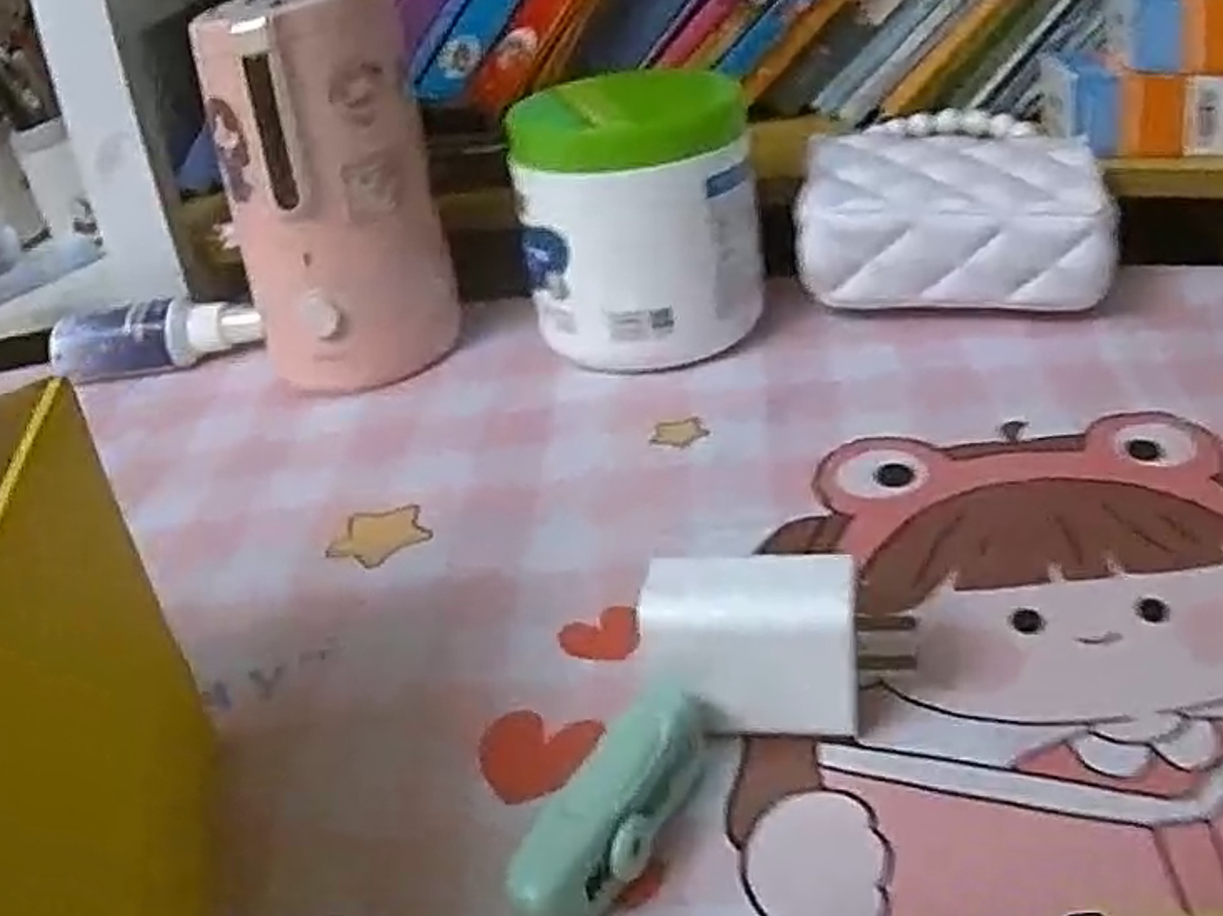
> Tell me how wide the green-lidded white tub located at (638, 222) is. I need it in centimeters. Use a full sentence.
The real-world width of the green-lidded white tub located at (638, 222) is close to 9.2 centimeters.
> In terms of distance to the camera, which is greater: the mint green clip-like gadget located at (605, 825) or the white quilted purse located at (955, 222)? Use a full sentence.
In terms of distance to the camera, between the mint green clip-like gadget located at (605, 825) and the white quilted purse located at (955, 222) the larger belongs to the white quilted purse.
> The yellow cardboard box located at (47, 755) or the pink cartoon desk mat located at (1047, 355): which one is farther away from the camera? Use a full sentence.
Between the pink cartoon desk mat located at (1047, 355) and the yellow cardboard box located at (47, 755), the one that lies farther from the camera is the pink cartoon desk mat.
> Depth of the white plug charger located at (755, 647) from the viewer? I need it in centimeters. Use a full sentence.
The distance between the lens and the white plug charger located at (755, 647) is 30.0 centimeters.
